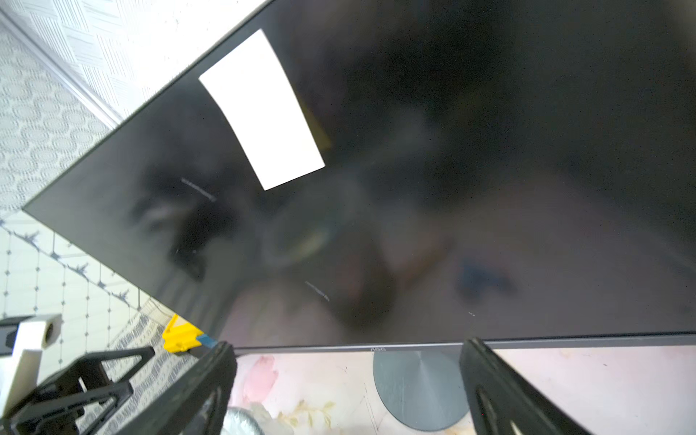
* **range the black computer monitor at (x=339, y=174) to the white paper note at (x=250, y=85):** 7.5 centimeters
